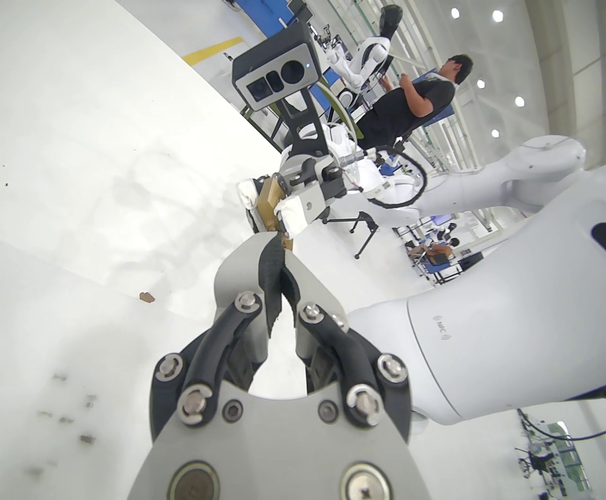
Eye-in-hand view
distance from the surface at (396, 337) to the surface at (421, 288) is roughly 4.79 m
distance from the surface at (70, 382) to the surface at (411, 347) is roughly 0.42 m
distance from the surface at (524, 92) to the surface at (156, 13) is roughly 5.84 m
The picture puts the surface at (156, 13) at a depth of 1.95 m.
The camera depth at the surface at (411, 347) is 0.36 m.
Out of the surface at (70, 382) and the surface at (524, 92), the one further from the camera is the surface at (524, 92).
